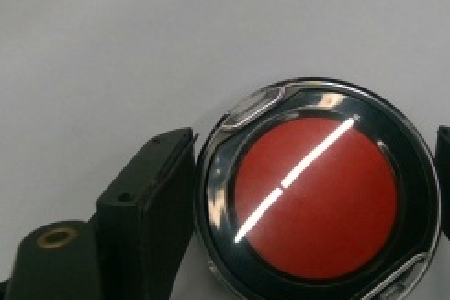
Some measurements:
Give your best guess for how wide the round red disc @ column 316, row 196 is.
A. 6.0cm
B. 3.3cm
B.
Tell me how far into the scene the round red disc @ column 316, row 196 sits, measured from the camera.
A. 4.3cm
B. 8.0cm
B.
